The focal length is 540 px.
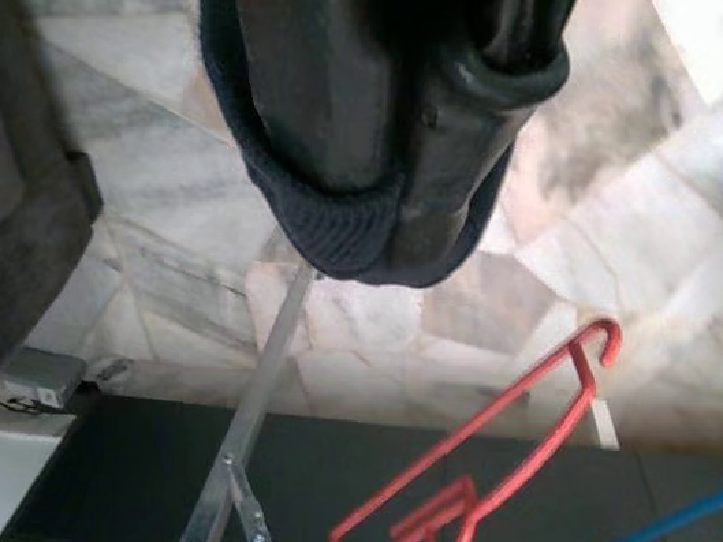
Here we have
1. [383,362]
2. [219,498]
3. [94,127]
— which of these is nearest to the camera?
[219,498]

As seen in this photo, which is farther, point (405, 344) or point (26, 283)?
point (405, 344)

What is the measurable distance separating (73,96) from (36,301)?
353mm

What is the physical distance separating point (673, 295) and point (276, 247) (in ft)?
2.49

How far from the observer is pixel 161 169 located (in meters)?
0.98

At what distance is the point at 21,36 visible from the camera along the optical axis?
0.79 metres

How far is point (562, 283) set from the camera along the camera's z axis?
1.03 m

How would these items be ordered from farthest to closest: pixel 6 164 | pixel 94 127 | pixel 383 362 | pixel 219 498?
pixel 383 362 > pixel 94 127 > pixel 6 164 > pixel 219 498

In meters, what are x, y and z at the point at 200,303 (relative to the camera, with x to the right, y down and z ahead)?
(-0.346, 0.069, 1.159)

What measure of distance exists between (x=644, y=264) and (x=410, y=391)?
0.56m

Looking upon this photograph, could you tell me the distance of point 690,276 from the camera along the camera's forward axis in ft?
3.25

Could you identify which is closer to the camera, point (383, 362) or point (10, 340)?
point (10, 340)

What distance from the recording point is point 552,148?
0.90 meters

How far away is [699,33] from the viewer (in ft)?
2.56

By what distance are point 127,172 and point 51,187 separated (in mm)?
163

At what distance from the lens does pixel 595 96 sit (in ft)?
2.77

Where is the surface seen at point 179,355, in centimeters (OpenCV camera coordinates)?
(-42.6, 19.7, 126.0)

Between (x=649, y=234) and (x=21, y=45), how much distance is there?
1.05m

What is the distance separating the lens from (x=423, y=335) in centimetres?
115.0

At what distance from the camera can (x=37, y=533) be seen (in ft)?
2.75

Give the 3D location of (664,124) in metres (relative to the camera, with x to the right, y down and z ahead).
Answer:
(0.477, -0.231, 0.855)

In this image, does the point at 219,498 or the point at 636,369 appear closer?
the point at 219,498

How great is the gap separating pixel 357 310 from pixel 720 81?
2.398 feet
